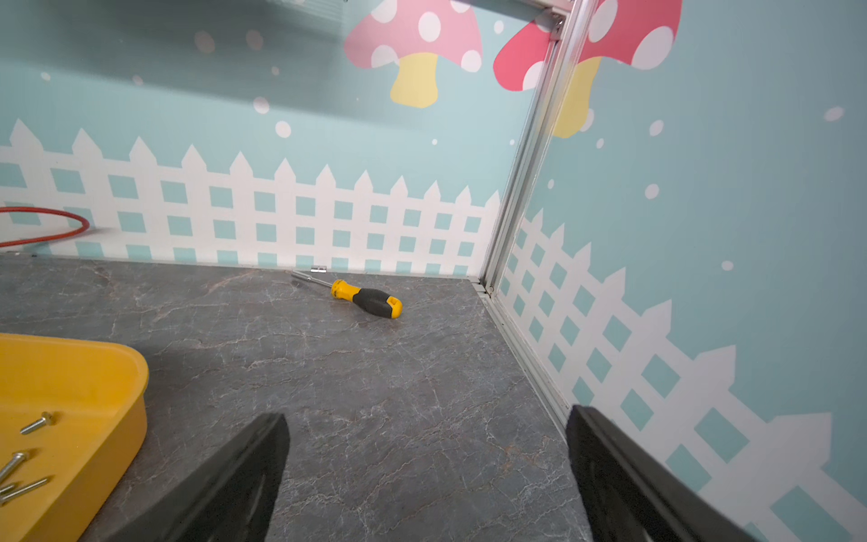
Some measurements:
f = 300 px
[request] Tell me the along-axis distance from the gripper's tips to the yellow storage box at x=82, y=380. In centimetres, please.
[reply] 12.0 centimetres.
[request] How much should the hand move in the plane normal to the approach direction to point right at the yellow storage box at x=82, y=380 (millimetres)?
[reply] Left: 289 millimetres, then down: 108 millimetres.
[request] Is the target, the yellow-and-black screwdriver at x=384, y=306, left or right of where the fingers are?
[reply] Left.
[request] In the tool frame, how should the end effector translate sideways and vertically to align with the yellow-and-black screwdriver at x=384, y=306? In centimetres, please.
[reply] Left: 6.6 centimetres, then down: 15.9 centimetres.
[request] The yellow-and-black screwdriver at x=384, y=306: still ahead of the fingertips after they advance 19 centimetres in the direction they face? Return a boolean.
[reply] True
